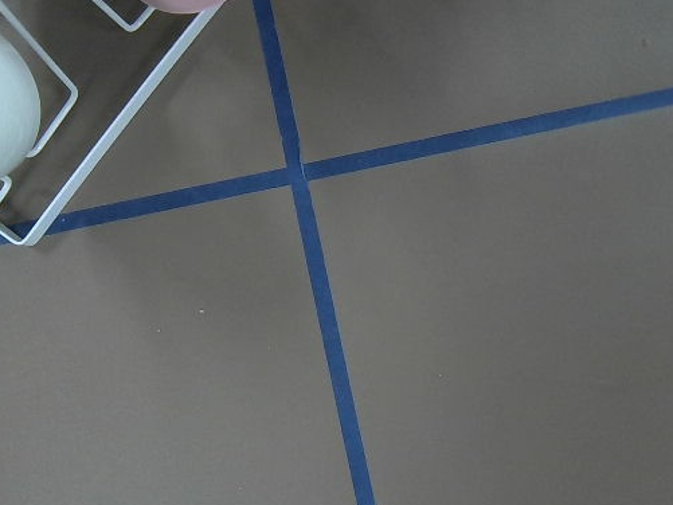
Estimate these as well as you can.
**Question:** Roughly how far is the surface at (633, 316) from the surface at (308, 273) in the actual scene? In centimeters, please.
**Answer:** 18.6 cm

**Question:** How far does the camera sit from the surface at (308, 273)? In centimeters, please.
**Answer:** 35.4 cm

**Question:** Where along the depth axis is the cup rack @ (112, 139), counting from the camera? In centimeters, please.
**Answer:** 35.1 cm

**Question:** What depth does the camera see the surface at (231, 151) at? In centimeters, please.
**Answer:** 35.5 cm

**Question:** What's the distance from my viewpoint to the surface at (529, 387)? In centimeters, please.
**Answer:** 35.6 cm

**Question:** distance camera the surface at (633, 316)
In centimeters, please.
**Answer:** 36.1 cm

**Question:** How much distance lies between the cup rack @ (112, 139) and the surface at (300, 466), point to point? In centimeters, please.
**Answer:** 21.3 cm

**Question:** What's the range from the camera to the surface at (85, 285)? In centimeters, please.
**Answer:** 34.8 cm

